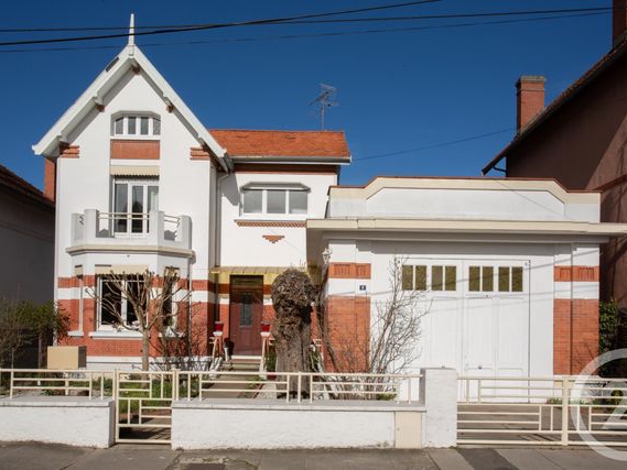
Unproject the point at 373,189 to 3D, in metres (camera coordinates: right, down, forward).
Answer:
(1.30, -0.98, 13.47)

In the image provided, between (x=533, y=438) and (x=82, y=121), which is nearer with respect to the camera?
(x=533, y=438)

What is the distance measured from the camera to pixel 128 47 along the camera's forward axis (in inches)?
714

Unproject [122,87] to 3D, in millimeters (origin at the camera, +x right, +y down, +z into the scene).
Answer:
(-5750, -4453, 18672)

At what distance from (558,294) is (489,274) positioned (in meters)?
1.45

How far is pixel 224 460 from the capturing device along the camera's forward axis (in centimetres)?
846

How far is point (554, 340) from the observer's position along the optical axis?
12.9 m

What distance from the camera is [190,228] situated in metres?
18.4

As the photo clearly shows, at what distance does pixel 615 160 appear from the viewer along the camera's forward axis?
48.9ft

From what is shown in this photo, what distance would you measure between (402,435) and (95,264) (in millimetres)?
11100

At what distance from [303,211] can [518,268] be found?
8632 mm

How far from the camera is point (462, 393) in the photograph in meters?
12.9

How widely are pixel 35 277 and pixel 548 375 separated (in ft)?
57.8

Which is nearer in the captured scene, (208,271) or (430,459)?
(430,459)

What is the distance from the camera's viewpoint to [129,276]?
17.2 metres

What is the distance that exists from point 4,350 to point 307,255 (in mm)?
8343

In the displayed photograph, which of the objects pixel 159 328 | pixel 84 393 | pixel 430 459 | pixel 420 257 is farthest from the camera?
pixel 159 328

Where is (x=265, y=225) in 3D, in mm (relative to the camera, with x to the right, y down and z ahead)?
(-1568, -320, 20004)

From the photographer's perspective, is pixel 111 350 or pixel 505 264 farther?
pixel 111 350

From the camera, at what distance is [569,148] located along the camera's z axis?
17.8m

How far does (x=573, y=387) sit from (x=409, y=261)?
13.4ft

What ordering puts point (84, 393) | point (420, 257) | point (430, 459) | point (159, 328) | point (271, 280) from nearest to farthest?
point (430, 459) → point (84, 393) → point (420, 257) → point (159, 328) → point (271, 280)

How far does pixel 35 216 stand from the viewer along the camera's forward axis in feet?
73.0
